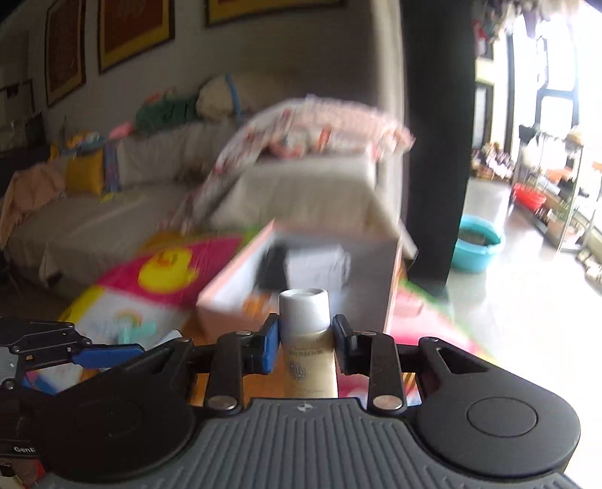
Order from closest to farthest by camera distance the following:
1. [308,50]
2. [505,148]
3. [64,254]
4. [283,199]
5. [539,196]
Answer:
[283,199]
[64,254]
[308,50]
[539,196]
[505,148]

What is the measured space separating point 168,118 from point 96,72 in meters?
1.044

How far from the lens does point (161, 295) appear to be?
39.3cm

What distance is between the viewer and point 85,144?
4.437 feet

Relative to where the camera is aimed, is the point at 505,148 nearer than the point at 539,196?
No

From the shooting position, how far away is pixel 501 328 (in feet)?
3.081

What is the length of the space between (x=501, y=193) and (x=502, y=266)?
1.389m

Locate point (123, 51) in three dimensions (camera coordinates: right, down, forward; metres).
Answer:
(-1.130, -1.262, 1.123)

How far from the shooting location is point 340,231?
399 mm

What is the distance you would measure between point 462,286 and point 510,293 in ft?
0.905

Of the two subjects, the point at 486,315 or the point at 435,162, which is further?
the point at 486,315

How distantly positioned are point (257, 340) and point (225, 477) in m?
0.058

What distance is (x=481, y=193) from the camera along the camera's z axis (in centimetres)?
217.1

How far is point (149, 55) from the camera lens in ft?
3.700

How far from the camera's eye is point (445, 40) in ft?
2.134

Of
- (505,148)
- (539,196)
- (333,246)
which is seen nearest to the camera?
(333,246)

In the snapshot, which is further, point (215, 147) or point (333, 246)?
point (215, 147)

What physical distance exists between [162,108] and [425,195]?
1199mm

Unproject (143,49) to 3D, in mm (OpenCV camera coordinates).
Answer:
(-946, -1199, 1108)

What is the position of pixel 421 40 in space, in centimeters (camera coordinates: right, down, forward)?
(37.8, -68.8, 65.0)

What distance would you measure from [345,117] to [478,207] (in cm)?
195.0

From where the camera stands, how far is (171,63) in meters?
1.136

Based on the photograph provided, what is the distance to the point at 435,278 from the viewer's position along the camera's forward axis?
1.173m
